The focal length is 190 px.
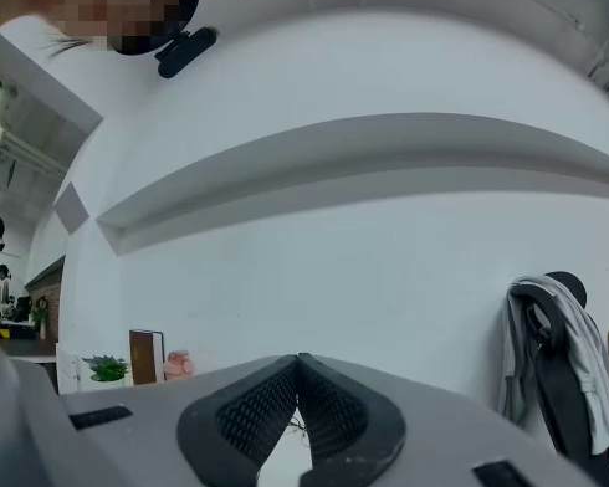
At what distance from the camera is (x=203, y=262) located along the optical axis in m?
0.552

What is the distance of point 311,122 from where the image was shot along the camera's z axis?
1.377ft

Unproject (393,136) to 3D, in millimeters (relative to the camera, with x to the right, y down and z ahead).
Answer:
(240, -293, 454)

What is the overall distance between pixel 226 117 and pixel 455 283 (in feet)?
2.581

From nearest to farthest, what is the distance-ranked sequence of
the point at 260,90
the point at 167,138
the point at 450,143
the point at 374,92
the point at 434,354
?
the point at 434,354 → the point at 374,92 → the point at 450,143 → the point at 260,90 → the point at 167,138

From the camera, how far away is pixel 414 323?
387mm

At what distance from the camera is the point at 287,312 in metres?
0.456

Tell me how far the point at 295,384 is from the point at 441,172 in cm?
64.2

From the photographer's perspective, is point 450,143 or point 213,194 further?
point 213,194

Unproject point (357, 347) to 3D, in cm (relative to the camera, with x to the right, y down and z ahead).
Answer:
(12.8, 24.4, 39.9)

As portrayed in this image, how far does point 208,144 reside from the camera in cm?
48.0

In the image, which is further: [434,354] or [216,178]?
[216,178]

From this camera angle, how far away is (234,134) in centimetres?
46.5

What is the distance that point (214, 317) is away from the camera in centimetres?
49.1

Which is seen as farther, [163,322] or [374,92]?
[163,322]

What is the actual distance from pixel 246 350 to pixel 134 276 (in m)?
0.607

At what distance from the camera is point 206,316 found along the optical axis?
49.7cm

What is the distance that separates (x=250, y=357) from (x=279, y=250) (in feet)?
0.994

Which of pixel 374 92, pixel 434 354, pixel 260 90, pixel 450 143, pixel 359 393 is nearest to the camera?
pixel 359 393

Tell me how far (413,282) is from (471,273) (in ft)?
0.547

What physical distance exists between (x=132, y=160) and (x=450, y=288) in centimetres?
120.8

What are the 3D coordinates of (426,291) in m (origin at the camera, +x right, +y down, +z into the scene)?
(0.298, 0.111, 0.403)

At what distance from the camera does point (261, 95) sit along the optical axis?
50.3 cm
